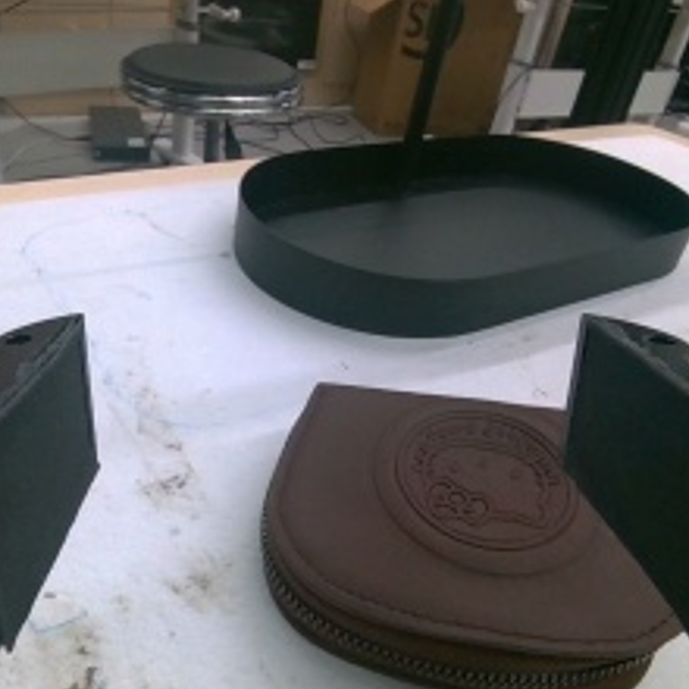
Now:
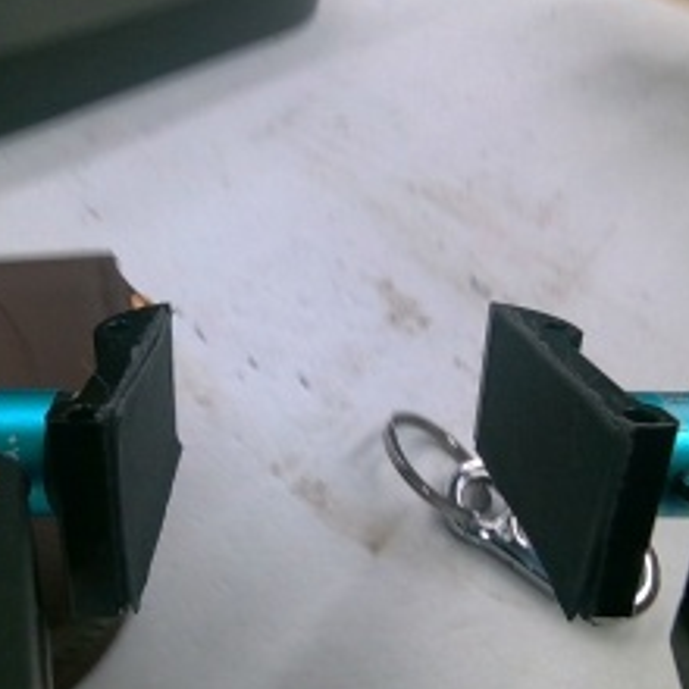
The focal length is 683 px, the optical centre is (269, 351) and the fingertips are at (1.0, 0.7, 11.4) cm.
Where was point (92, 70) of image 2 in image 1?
[530, 294]
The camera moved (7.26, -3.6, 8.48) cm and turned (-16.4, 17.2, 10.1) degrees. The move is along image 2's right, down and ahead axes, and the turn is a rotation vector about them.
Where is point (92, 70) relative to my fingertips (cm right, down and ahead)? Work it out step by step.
Match in image 1: (530, 294)
Lens distortion: small
Without the rotation = (530, 294) rotated by (16.4, -17.2, -10.1) degrees = (292, 68)
Parallax in x = 292 − 92 = 200 px
Pixels from centre = 292 − 269 = 23 px
Depth = (focal length × move right − pixels from centre × move ahead) ÷ parallax = (683 × 7.26 − 23 × 8.48) ÷ 200 = (4958.58 − 195.04) ÷ 200 = 4763.54 ÷ 200 = 23.8 cm
Right of the camera = (x − centre x) × depth ÷ focal length = (92 − 269) × 23.8 ÷ 683 = -6.2 cm
Down from the camera = (y − centre y) × depth ÷ focal length = (70 − 351) × 23.8 ÷ 683 = -9.8 cm
From the fingertips = (right, down, depth) − fingertips = (-6.2, -9.8, 23.8) − (1.0, 0.7, 11.4) = (-7.2, -10.5, 12.4) cm
Would closing now pinch that exact spot? no
